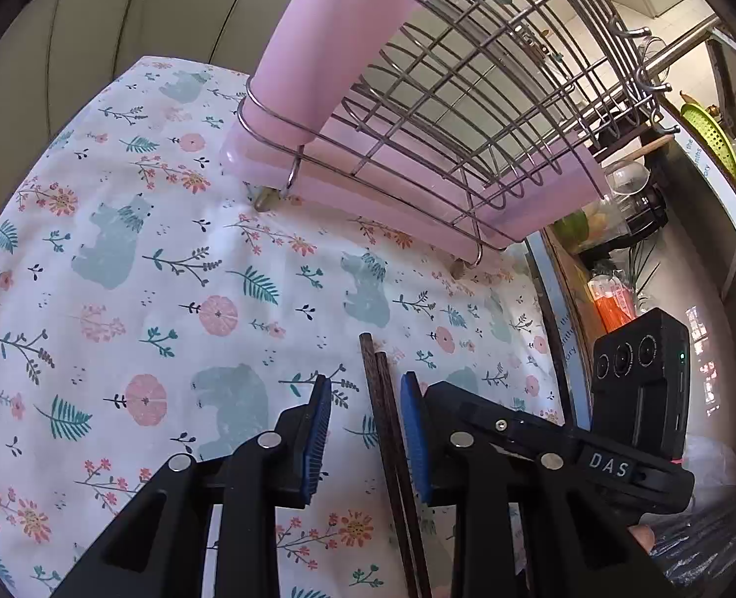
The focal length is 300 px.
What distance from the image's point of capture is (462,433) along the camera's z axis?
0.261ft

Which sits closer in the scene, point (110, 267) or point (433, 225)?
point (110, 267)

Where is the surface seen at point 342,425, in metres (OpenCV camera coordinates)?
(-0.014, 0.068, 0.154)

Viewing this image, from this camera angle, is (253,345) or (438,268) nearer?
(253,345)

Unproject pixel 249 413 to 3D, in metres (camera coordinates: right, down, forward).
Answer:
(-0.056, 0.054, 0.130)

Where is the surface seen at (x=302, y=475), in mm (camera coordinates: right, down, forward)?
(-17, 45, 68)

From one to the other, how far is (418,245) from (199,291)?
18.3cm

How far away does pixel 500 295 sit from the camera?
320 millimetres

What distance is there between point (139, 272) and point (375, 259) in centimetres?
15.8

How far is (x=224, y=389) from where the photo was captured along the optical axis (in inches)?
5.02

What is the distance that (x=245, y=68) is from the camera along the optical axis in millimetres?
250

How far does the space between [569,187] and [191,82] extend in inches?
13.22

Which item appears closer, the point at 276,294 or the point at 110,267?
the point at 110,267

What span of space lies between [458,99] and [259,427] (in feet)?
3.517

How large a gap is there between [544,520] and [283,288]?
6.43 inches

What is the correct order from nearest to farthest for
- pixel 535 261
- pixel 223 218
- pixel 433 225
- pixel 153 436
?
pixel 153 436
pixel 223 218
pixel 433 225
pixel 535 261

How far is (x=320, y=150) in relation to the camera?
0.595 feet

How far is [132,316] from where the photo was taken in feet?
0.372

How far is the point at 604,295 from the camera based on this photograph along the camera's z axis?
0.510 m

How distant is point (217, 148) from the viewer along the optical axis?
0.597ft

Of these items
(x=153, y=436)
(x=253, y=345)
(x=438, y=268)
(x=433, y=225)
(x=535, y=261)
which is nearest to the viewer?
(x=153, y=436)

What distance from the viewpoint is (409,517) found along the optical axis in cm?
13.4

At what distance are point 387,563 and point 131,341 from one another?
17.6cm
